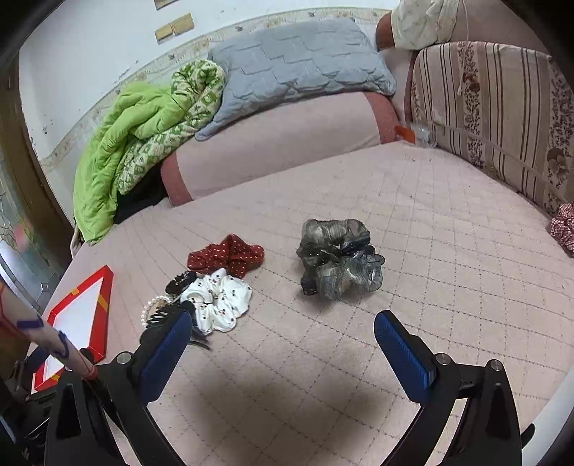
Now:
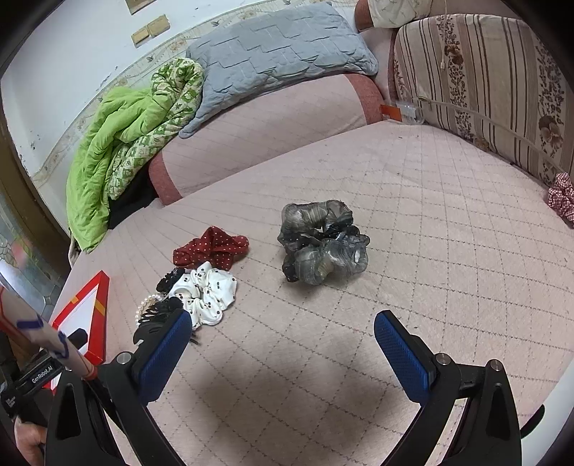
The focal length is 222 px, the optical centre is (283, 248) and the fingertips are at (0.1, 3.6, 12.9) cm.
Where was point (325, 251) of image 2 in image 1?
[345, 268]
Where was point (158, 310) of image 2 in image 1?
[168, 312]
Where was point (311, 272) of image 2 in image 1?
[331, 288]
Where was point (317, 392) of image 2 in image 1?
[329, 402]
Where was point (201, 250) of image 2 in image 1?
[218, 256]
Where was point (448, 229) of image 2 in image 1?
[457, 253]
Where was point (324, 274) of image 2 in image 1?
[342, 290]
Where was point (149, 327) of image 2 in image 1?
[158, 329]
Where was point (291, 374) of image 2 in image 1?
[305, 384]
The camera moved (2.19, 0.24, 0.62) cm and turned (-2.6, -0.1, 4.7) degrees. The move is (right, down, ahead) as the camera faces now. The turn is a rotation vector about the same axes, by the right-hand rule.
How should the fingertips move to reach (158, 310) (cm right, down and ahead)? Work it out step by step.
Match in image 1: (168, 312)
Lens distortion: too large to triangulate
Estimated depth ≈ 23.9 cm
Right of the camera ≈ -15.9 cm
Down from the camera ≈ 7.8 cm
Offset = (right, down, depth) − fingertips = (-15.9, 7.8, 23.9) − (0.1, 3.6, 12.9) = (-16.0, 4.2, 11.0) cm
Between the fingers? no
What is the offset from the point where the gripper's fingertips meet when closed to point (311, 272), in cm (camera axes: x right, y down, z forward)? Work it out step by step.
Match in image 1: (331, 288)
Lens distortion: small
Corrected for the turn = (331, 288) rotated by (2.6, 0.1, -4.7) degrees = (334, 274)
Parallax in x = 334 − 311 = 23 px
Pixels from centre = 334 − 283 = 51 px
Depth = (focal length × move right − pixels from centre × move ahead) ÷ parallax = (222 × 2.19 − 51 × 0.62) ÷ 23 = (486.18 − 31.62) ÷ 23 = 454.56 ÷ 23 = 19.8 cm
Right of the camera = (x − centre x) × depth ÷ focal length = (311 − 283) × 19.8 ÷ 222 = 2.5 cm
Down from the camera = (y − centre y) × depth ÷ focal length = (272 − 248) × 19.8 ÷ 222 = 2.1 cm
Offset = (right, down, depth) − fingertips = (2.5, 2.1, 19.8) − (0.1, 3.6, 12.9) = (2.4, -1.5, 6.9) cm
Between the fingers? no
